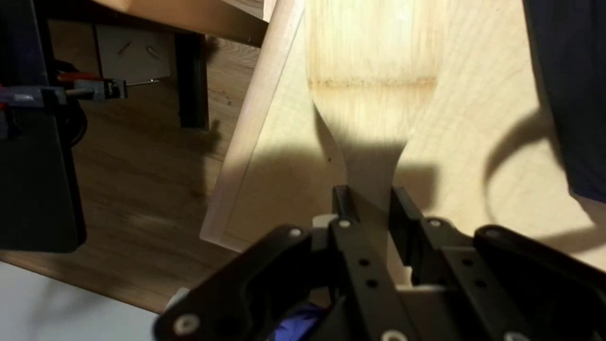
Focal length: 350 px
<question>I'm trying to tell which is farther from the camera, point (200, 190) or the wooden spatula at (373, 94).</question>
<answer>Point (200, 190).</answer>
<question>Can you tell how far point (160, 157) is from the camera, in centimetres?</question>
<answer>116.4 cm.</answer>
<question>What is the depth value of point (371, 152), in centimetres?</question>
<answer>17.1 cm.</answer>
